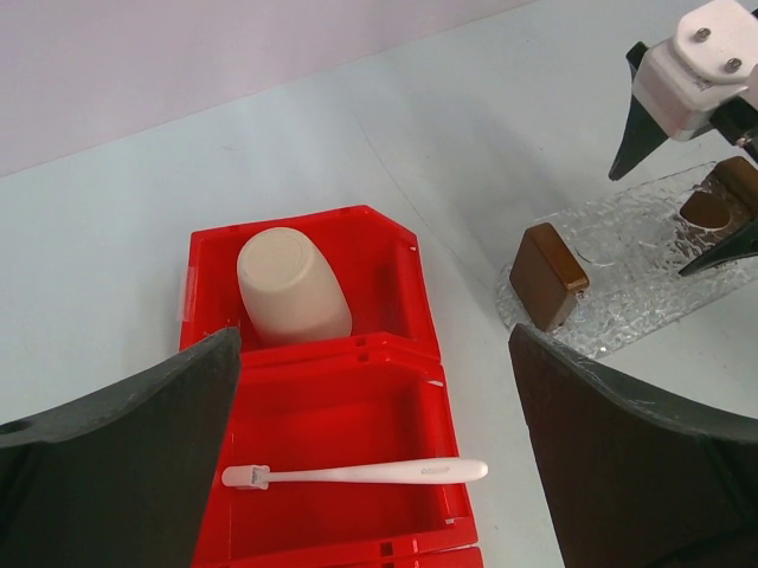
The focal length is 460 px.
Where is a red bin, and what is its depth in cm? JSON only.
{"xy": [306, 232], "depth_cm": 38.6}
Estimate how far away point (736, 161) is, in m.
0.364
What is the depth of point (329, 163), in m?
0.490
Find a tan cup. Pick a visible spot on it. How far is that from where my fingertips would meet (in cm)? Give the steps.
Where the fingertips would meet: at (377, 342), depth ≈ 14.9 cm
Tan cup: at (291, 284), depth ≈ 32.7 cm
Forward = object depth − fingertip depth = 32.7 − 14.9 = 17.8 cm
Right of the fingertips ≈ -6.2 cm
Down from the fingertips ≈ -2.0 cm
Total distance = √(forward² + right² + down²) = √(17.8² + (-6.2)² + (-2.0)²) = 19.0 cm
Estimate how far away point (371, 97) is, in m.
0.539
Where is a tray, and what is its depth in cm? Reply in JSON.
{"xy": [638, 272], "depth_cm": 40.5}
